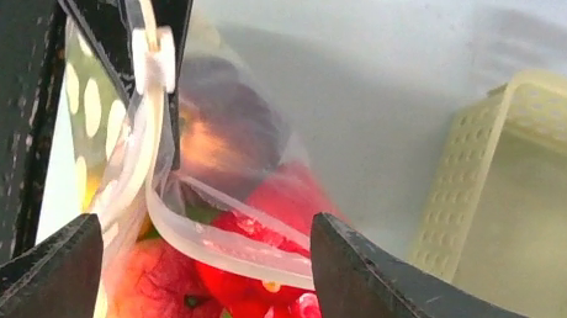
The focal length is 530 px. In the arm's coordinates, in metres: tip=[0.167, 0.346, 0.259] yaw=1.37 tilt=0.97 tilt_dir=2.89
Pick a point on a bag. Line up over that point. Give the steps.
Bag: pixel (212, 210)
Spot straight below the gripper: (200, 221)
Offset right in the image ≈ 0.005 m
Offset up in the image ≈ 0.003 m
Image right, in the arm's axes = (cos(yaw), sin(yaw)) = (cos(1.37), sin(1.37)) = (0.199, 0.980)
Image up, in the arm's axes = (-sin(yaw), cos(yaw)) = (-0.980, 0.199)
Move = offset right × image right + offset up × image up = 0.005 × (0.199, 0.980) + 0.003 × (-0.980, 0.199) = (-0.002, 0.005) m
New position = tip + move = (0.167, 0.346) + (-0.002, 0.005) = (0.165, 0.351) m
Distance to move = √((-0.002)² + 0.005²) = 0.005 m
Lined up to begin with (within 0.02 m)? 0.005 < 0.02, so yes
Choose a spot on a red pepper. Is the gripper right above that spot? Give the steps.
Red pepper: pixel (274, 311)
Spot straight below the gripper: (200, 221)
Offset right in the image ≈ 0.036 m
Offset up in the image ≈ -0.042 m
Image right, in the arm's axes = (cos(yaw), sin(yaw)) = (cos(1.37), sin(1.37)) = (0.199, 0.980)
Image up, in the arm's axes = (-sin(yaw), cos(yaw)) = (-0.980, 0.199)
Move = offset right × image right + offset up × image up = 0.036 × (0.199, 0.980) + (-0.042) × (-0.980, 0.199) = (0.048, 0.027) m
New position = tip + move = (0.167, 0.346) + (0.048, 0.027) = (0.215, 0.373) m
Distance to move = √(0.048² + 0.027²) = 0.055 m
Lined up (within 0.02 m)? 0.055 ≥ 0.02, so no
